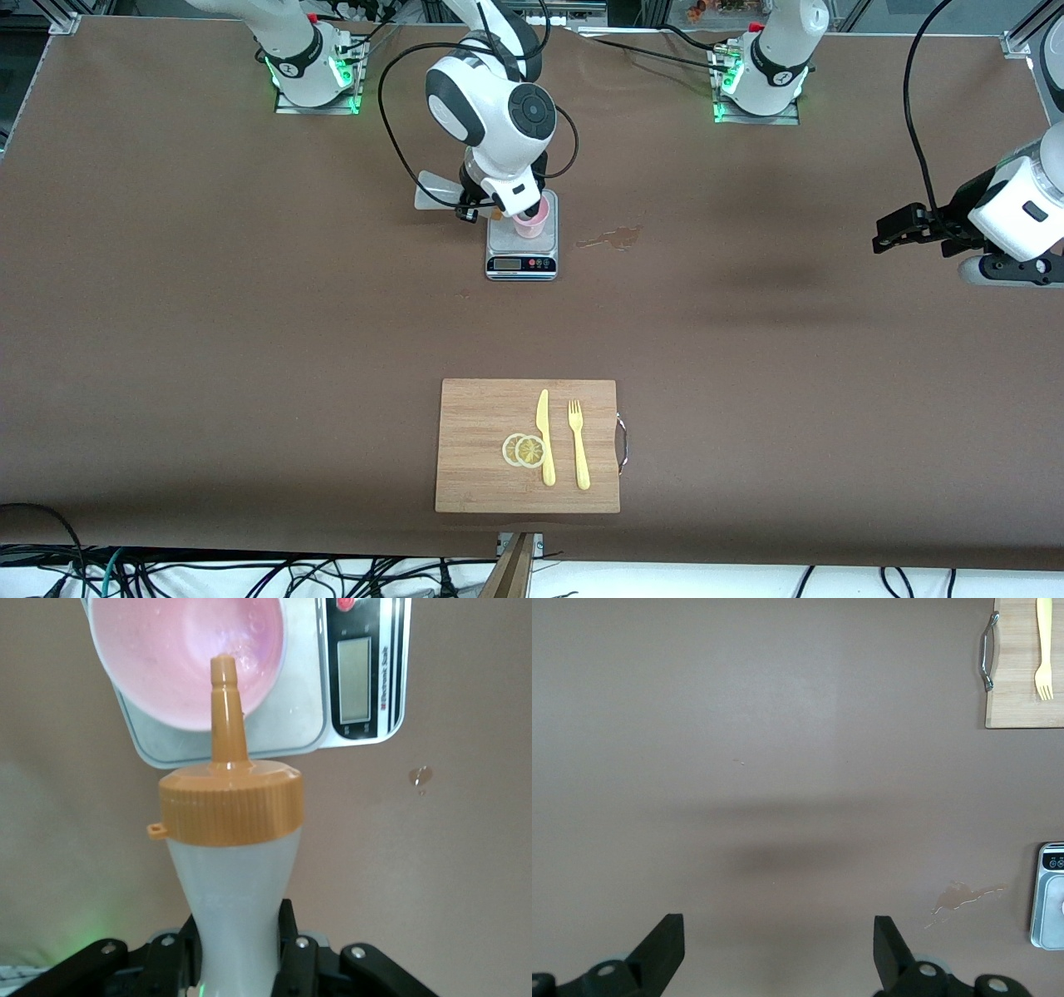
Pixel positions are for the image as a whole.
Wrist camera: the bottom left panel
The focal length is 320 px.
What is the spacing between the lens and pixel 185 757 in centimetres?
24.4

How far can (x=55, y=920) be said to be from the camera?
1.380ft

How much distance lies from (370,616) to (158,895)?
1.140ft

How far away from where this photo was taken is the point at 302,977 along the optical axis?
90 mm

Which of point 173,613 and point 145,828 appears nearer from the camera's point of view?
point 173,613

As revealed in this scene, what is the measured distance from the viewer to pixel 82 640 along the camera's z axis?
24.3 cm

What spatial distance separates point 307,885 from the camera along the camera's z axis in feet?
1.134

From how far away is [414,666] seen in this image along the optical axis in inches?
9.06

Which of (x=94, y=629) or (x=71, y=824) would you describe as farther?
(x=71, y=824)

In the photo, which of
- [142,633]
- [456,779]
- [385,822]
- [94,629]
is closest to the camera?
[94,629]

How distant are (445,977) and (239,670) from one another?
0.440 metres

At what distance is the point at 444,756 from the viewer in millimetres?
261

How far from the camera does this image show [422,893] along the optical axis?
1.100 ft

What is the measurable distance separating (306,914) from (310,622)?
0.972 feet

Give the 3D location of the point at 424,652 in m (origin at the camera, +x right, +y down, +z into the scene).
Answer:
(0.112, -0.102, 0.225)

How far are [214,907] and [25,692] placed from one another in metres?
0.271

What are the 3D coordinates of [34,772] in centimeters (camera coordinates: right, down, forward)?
(-22.3, -2.4, 30.8)
